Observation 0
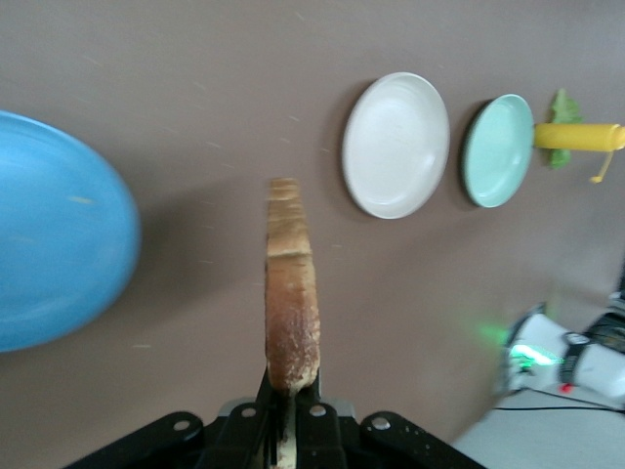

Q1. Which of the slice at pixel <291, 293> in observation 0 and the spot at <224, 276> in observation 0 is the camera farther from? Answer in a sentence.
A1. Of the slice at pixel <291, 293> in observation 0 and the spot at <224, 276> in observation 0, the more remote from the camera is the spot at <224, 276> in observation 0.

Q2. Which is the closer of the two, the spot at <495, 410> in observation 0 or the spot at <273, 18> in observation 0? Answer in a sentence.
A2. Looking at the spot at <495, 410> in observation 0 and the spot at <273, 18> in observation 0, the camera sits closer to the spot at <273, 18> in observation 0.

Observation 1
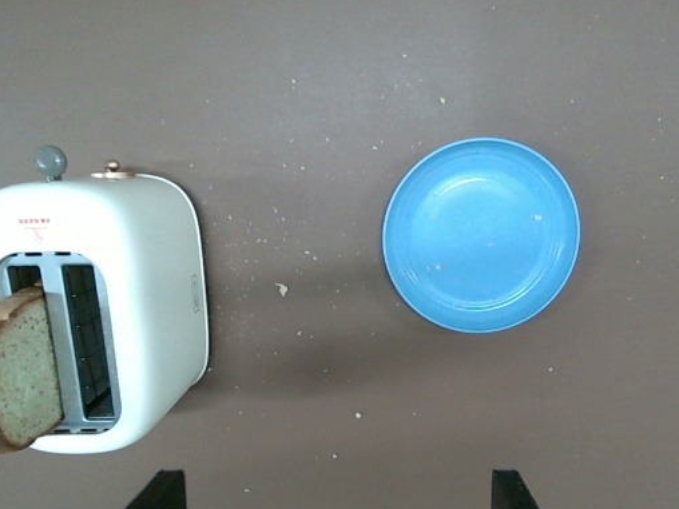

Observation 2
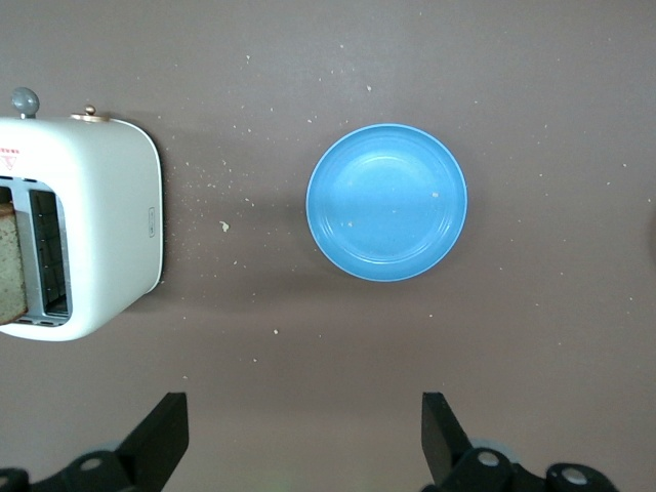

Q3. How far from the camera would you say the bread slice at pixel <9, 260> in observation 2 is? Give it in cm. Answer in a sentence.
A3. Seen from the camera, the bread slice at pixel <9, 260> in observation 2 lies at a depth of 37.6 centimeters.

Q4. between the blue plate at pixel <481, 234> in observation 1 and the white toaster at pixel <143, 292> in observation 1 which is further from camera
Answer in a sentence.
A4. Given the blue plate at pixel <481, 234> in observation 1 and the white toaster at pixel <143, 292> in observation 1, the farther one from the lens is the blue plate.

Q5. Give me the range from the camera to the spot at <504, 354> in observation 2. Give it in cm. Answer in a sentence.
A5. The picture puts the spot at <504, 354> in observation 2 at a depth of 57.4 centimeters.

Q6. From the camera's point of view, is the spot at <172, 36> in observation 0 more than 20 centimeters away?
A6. Yep

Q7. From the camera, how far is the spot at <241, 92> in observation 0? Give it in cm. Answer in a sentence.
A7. The distance from the camera to the spot at <241, 92> in observation 0 is 40.9 centimeters.

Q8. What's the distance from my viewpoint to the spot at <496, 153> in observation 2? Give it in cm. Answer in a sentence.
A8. The estimated depth of the spot at <496, 153> in observation 2 from the camera is 49.4 centimeters.

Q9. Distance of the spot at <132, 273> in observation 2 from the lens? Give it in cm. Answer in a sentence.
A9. The spot at <132, 273> in observation 2 appears at a camera distance of 46.0 centimeters.

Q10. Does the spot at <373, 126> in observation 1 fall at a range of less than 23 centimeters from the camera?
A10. Nope

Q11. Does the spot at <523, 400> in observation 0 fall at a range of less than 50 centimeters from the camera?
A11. Nope

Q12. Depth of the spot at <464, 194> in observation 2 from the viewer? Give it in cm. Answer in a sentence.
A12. The picture puts the spot at <464, 194> in observation 2 at a depth of 48.0 centimeters.

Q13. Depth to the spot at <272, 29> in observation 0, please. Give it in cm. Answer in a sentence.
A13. The camera sees the spot at <272, 29> in observation 0 at a depth of 41.1 centimeters.

